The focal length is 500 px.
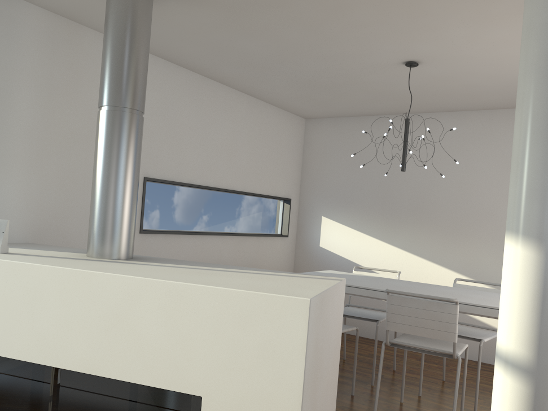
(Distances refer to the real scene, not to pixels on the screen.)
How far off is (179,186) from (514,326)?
9.93 feet

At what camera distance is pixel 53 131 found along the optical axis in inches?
118

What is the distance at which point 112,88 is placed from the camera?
237cm

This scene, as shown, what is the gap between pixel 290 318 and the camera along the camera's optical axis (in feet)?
5.42

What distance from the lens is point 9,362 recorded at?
6.58ft

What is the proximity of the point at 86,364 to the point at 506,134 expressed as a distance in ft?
12.7

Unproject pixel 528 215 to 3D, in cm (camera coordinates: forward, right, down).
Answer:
(138, 70, 3)

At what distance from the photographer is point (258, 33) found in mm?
3041

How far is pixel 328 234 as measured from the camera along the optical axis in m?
5.21

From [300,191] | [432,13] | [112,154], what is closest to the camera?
[112,154]

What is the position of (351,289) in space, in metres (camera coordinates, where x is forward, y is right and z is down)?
(3.07, 0.48, 0.52)

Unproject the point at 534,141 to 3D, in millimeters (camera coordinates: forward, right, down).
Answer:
(1384, 715, -174)

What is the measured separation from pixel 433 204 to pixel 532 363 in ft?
11.2

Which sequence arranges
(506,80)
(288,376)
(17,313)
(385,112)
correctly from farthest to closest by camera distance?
1. (385,112)
2. (506,80)
3. (17,313)
4. (288,376)

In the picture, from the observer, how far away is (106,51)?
240 centimetres

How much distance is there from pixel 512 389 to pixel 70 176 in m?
2.68

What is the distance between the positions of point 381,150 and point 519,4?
2576 millimetres

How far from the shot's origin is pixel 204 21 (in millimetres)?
2922

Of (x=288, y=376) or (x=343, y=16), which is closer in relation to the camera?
(x=288, y=376)

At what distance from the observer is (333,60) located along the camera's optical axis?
11.3 ft

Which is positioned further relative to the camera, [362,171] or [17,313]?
[362,171]

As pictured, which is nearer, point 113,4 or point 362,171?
point 113,4

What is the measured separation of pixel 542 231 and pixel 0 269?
6.43 ft
